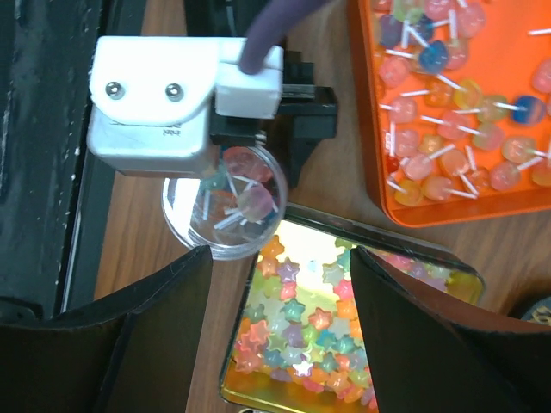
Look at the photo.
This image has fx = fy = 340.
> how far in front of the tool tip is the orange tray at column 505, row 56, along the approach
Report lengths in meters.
0.175 meters from the fingertips.
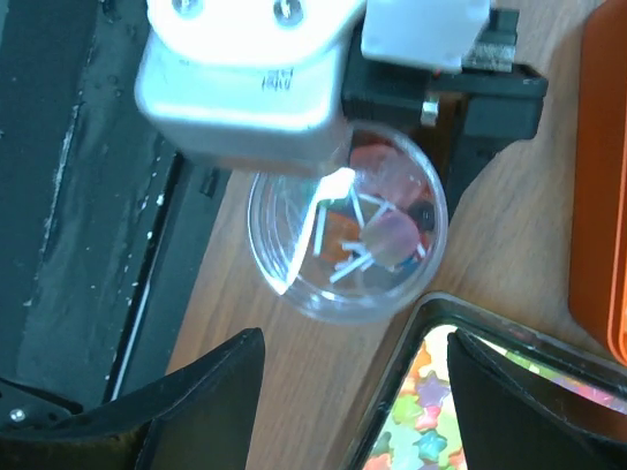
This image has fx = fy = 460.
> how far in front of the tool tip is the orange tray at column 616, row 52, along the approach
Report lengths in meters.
0.126 meters from the fingertips.
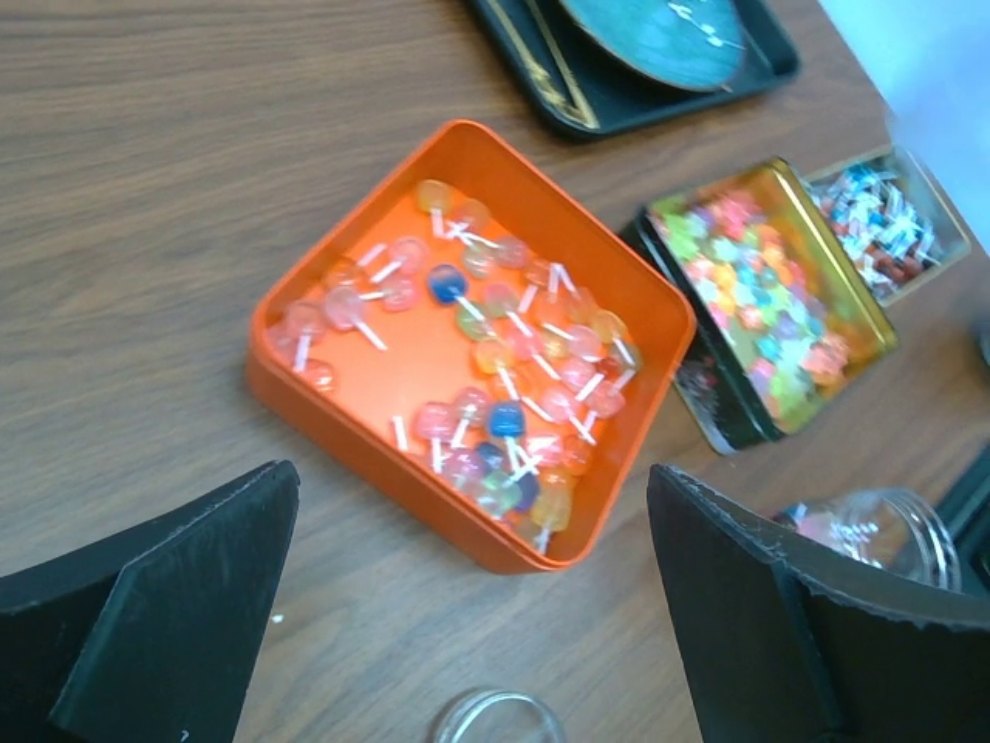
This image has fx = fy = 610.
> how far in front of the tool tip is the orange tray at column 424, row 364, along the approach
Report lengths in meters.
0.147 meters from the fingertips.
